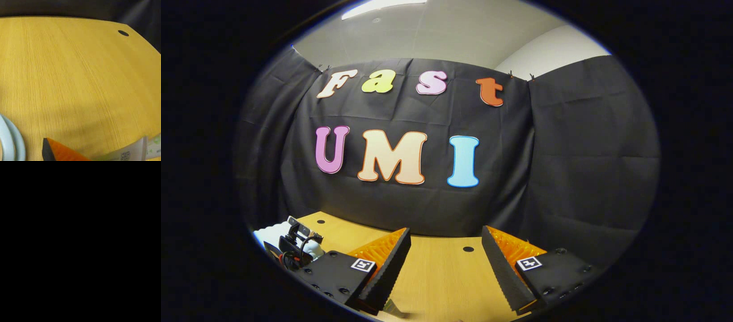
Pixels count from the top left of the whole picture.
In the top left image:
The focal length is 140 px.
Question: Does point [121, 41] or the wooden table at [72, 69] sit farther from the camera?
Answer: Point [121, 41].

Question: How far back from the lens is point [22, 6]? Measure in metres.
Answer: Around 0.474 metres.

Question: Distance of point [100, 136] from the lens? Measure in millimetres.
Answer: Around 239 millimetres.

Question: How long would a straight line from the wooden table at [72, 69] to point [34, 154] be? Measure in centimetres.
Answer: Around 22.6 centimetres.

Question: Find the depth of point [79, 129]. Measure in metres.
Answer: Around 0.236 metres.

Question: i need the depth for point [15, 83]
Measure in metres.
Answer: Around 0.263 metres.

